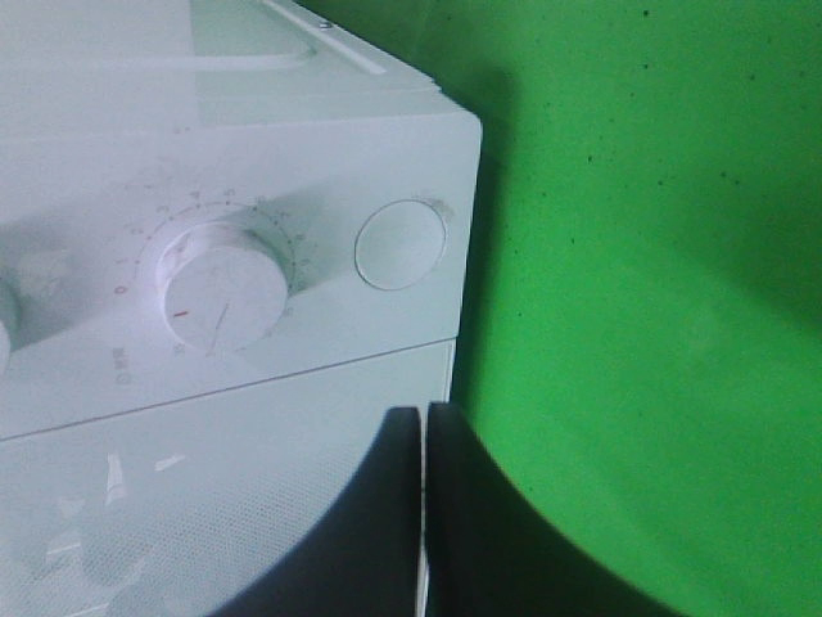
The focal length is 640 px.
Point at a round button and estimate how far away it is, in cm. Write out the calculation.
Position in the image: (401, 243)
Edge pixels: (365, 279), (433, 211)
Size in pixels = √((433 − 365)² + (279 − 211)²) = 96 px
Real size ≈ 3.4 cm
Depth = focal length × real size / size in pixels = 640 × 3.4 / 96 = 22.7 cm
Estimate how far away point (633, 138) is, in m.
0.182
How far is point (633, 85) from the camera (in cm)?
18.0
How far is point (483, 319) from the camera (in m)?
0.269
